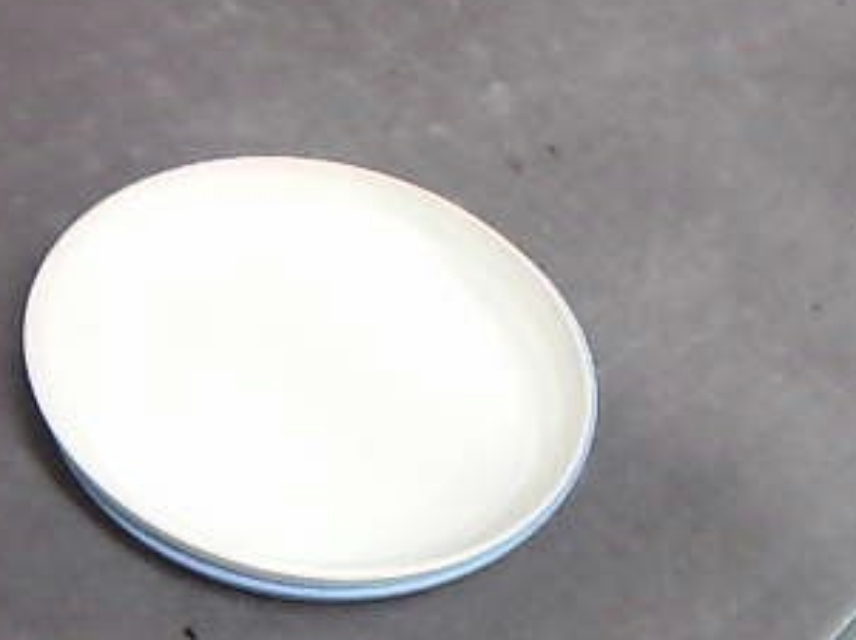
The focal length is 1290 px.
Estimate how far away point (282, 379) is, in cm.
49.6
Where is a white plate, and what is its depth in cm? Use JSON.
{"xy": [305, 374], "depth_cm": 49.9}
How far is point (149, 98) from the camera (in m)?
0.581
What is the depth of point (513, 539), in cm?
46.8
